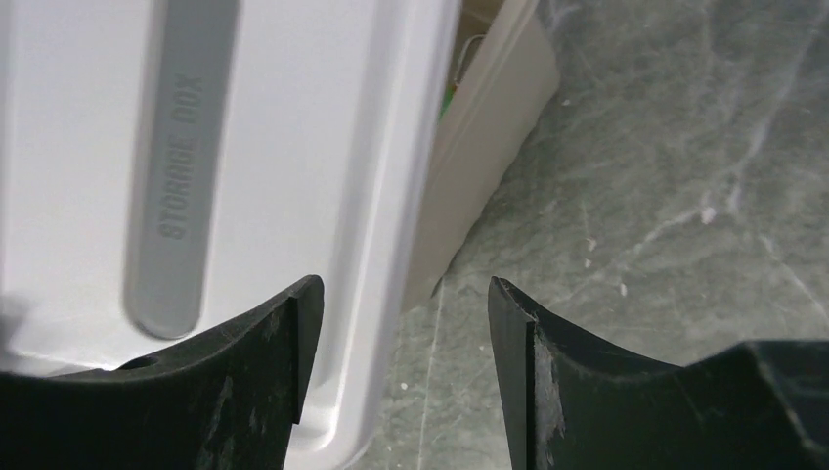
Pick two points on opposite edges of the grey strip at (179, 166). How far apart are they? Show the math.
Real size ≈ 3.0 cm
Edge pixels: (147, 162), (216, 171)
Apparent size = sqrt((216 - 147)^2 + (171 - 162)^2) = 70 px
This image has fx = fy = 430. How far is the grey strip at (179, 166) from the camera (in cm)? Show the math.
Depth = focal length * real size / apparent size = 430 * 3.0 / 70 = 18.4 cm
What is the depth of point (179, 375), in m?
0.065
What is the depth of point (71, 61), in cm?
18.0
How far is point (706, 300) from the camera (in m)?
0.285
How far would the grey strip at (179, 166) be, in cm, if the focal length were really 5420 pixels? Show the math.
Depth = focal length * real size / apparent size = 5420 * 3.0 / 70 = 232.3 cm
